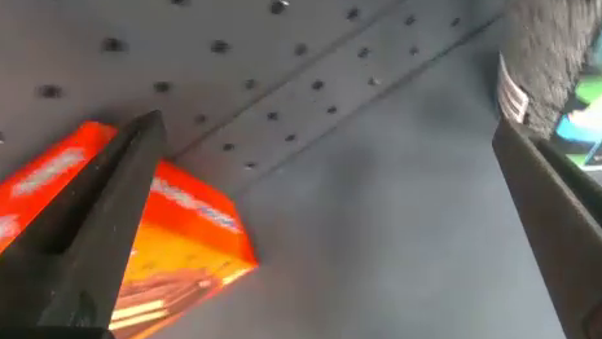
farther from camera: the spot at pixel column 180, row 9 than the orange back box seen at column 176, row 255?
no
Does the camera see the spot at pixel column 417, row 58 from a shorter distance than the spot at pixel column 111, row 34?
no
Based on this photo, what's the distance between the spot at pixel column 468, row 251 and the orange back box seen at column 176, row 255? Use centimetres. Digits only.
12.5
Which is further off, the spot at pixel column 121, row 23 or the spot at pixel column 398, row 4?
spot at pixel column 398, row 4
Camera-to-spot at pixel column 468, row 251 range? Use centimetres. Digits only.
19.1
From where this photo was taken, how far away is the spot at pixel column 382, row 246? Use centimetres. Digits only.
20.2
